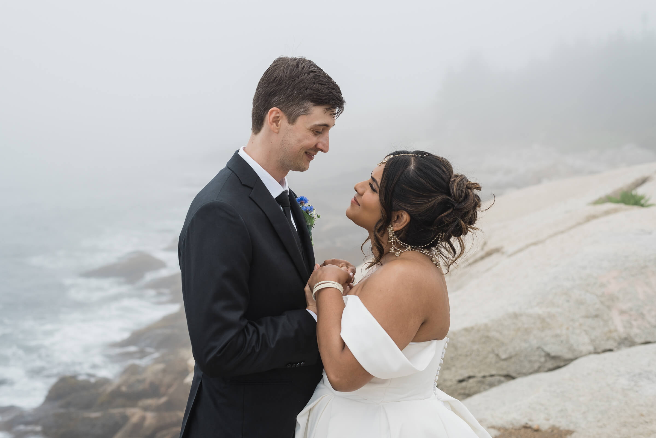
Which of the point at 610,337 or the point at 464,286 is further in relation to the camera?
the point at 464,286

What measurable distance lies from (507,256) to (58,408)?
8.96m

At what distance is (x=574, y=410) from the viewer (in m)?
3.56

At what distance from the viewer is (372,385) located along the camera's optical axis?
6.94 ft

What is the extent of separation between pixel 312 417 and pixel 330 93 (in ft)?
5.29

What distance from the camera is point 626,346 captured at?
4613mm

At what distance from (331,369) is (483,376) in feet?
11.2

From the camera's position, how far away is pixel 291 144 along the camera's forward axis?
2094mm

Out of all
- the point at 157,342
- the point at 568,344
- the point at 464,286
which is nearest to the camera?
the point at 568,344

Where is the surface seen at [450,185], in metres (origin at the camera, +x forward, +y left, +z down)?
(2.09, -0.59, -0.16)

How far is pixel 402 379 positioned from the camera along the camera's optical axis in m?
2.14

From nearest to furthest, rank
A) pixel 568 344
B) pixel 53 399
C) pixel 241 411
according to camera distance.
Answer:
pixel 241 411 → pixel 568 344 → pixel 53 399

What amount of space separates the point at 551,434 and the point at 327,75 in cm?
321

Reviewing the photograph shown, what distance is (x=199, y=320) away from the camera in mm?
1641

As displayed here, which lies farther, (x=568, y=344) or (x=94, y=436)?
(x=94, y=436)

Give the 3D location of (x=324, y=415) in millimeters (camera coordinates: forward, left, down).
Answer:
(2129, 19, 963)

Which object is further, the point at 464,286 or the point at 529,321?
the point at 464,286

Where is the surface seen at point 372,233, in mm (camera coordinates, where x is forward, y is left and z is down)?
(2238, -230, 74)

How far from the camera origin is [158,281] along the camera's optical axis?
14961mm

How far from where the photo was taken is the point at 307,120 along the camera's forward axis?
209 cm

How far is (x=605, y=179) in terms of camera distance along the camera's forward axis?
14219mm

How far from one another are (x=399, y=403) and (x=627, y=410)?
2.41 metres

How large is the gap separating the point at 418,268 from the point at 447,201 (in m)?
0.36
